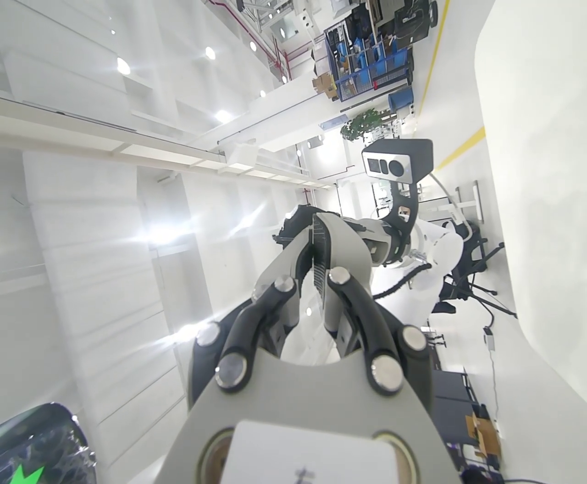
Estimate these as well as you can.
distance camera the point at (x=193, y=386) approximately 0.06 m
distance camera the point at (x=201, y=384) approximately 0.06 m
distance camera the point at (x=169, y=276) approximately 3.85 m
distance camera the point at (x=212, y=12) approximately 4.86 m
distance camera the point at (x=490, y=309) approximately 2.53 m
distance camera the point at (x=523, y=254) approximately 0.35 m
what depth is the point at (x=107, y=222) at approximately 3.22 m
How far apart are the point at (x=201, y=384) and the point at (x=107, y=222) in real space, point to point? approximately 4.47 m
